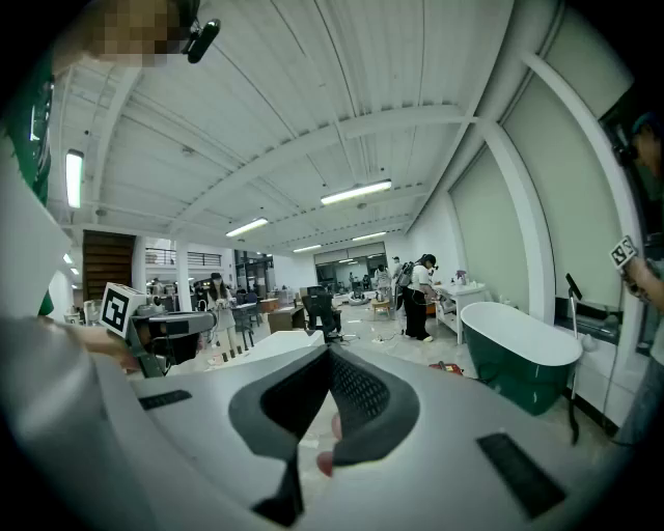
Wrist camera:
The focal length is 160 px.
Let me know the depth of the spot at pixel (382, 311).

4.510 meters

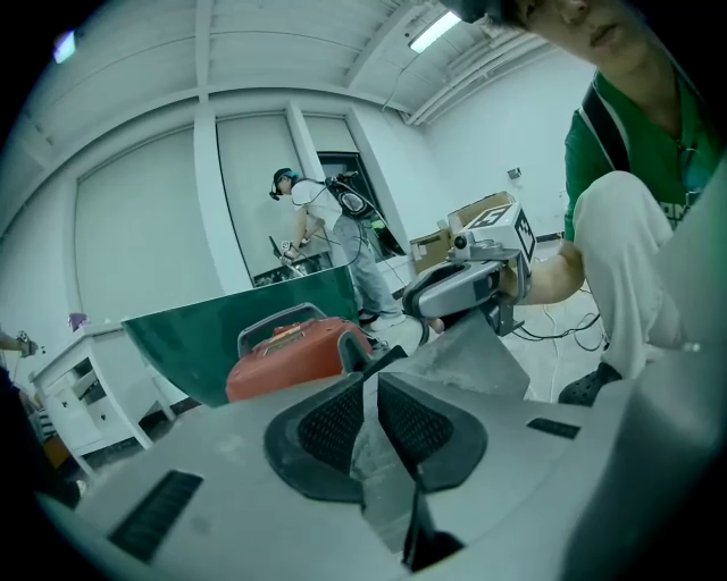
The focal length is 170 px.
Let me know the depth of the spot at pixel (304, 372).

0.161 meters

